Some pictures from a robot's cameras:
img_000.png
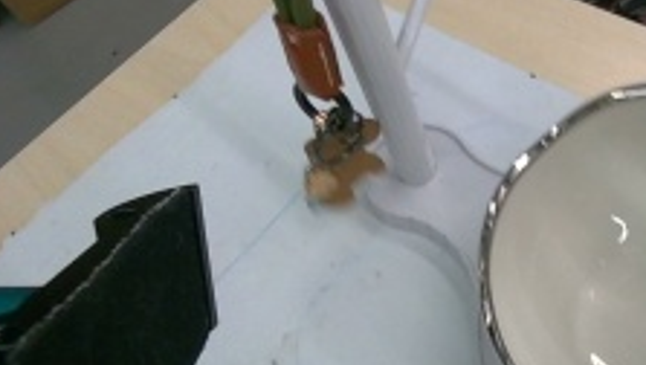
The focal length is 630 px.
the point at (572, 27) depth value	384 mm
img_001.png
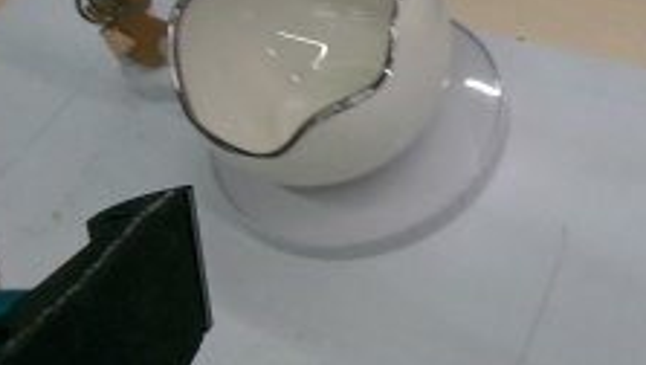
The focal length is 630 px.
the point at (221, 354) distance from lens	313 mm
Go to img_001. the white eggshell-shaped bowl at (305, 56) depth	358 mm
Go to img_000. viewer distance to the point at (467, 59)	372 mm
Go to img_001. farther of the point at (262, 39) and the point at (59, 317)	The point at (262, 39)
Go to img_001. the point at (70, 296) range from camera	69 mm
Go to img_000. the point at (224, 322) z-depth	334 mm
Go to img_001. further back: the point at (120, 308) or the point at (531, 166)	The point at (531, 166)
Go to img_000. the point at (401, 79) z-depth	268 mm
